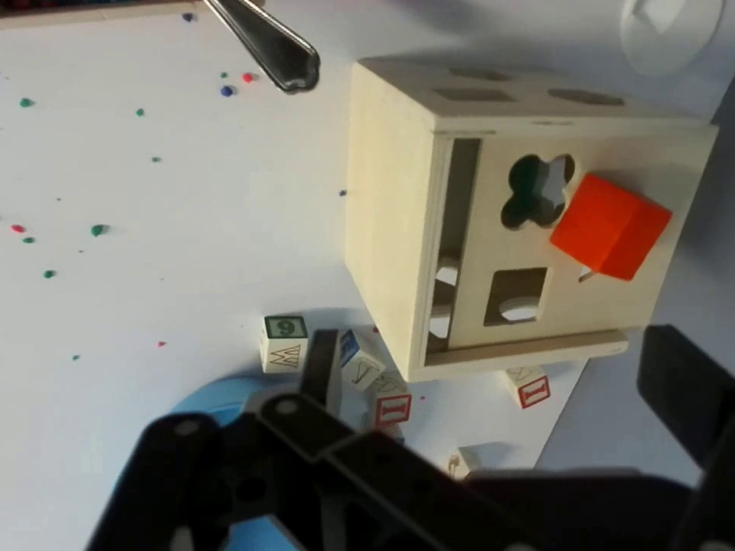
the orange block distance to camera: 25.9 cm.
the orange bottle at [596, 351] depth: No orange bottle in this image.
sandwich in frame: False.
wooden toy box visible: True.
